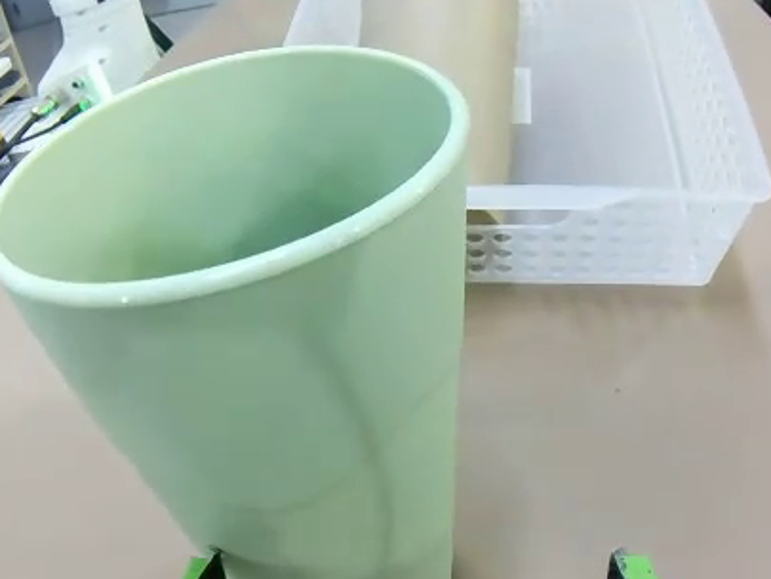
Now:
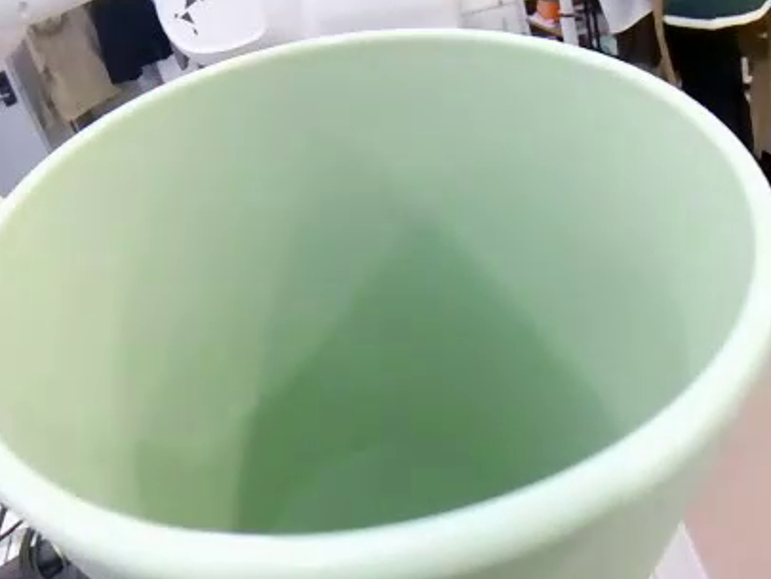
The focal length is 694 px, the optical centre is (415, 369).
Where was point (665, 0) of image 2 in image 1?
out of view
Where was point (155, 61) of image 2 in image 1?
out of view
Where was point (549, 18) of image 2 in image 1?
out of view
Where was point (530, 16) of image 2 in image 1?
out of view
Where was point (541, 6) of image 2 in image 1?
out of view
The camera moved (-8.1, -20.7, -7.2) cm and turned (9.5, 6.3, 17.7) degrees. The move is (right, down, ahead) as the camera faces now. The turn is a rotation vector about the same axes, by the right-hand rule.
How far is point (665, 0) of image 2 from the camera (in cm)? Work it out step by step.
In image 1: out of view, so can't triangulate
Estimated depth: about 150.8 cm
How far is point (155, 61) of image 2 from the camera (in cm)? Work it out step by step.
In image 1: out of view, so can't triangulate
Estimated depth: about 335.8 cm
